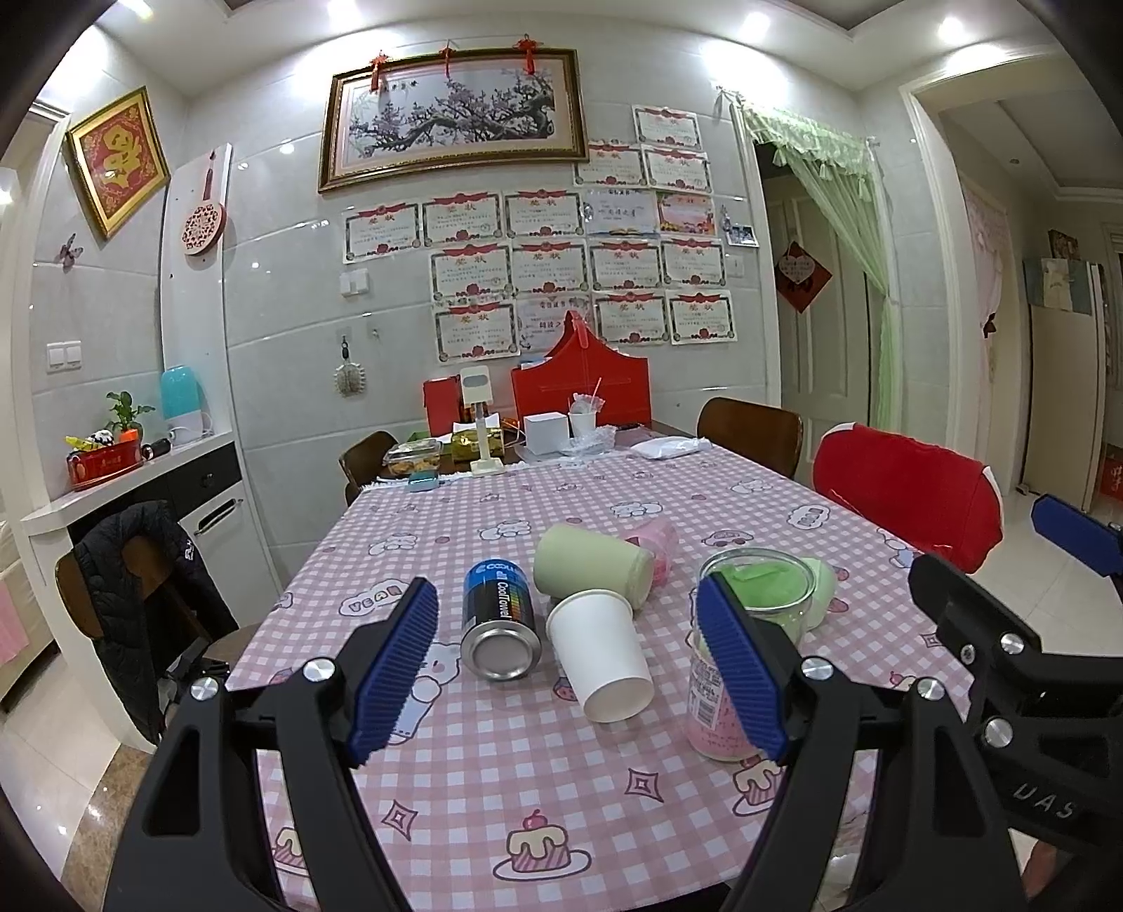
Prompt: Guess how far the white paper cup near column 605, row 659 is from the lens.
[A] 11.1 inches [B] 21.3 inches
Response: [A] 11.1 inches

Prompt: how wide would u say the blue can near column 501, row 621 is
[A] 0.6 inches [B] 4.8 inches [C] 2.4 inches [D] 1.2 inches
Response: [C] 2.4 inches

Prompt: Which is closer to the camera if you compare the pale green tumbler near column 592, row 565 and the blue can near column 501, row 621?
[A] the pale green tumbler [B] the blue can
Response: [B] the blue can

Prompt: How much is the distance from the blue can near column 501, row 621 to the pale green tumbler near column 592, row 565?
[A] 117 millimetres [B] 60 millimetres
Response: [A] 117 millimetres

